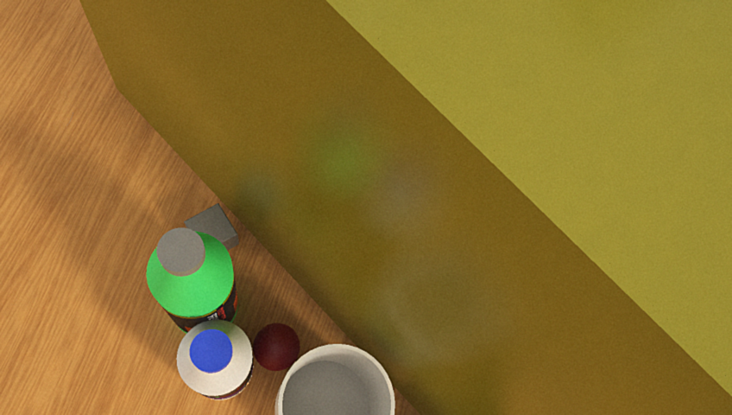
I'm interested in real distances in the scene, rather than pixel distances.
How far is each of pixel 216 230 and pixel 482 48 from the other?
398 mm

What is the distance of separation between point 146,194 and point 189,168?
0.050m

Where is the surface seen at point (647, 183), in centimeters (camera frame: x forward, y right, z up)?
(22.4, 10.2, 0.9)

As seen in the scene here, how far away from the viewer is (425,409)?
1.812 ft

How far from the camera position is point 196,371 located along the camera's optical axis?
45.8 cm

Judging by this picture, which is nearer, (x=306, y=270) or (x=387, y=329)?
(x=387, y=329)

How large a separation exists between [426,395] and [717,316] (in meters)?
0.335

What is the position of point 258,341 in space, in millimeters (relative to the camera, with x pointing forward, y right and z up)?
(550, -96, -119)

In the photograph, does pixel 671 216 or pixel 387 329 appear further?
pixel 387 329

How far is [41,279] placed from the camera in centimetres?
57.1

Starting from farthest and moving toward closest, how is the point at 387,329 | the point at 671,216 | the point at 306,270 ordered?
1. the point at 306,270
2. the point at 387,329
3. the point at 671,216

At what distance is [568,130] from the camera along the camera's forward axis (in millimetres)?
226

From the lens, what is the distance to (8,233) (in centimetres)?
58.0

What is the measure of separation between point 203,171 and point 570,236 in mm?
447

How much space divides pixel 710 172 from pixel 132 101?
0.549m

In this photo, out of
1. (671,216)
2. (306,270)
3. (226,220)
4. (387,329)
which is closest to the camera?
(671,216)

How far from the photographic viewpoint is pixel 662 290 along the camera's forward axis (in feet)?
0.691

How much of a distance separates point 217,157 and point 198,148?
0.039m

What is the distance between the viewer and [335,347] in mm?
490

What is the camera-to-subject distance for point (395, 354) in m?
0.503

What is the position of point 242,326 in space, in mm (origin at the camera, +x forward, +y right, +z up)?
(586, -117, -113)

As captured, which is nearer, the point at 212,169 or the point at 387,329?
the point at 387,329

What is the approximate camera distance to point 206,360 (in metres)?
0.441
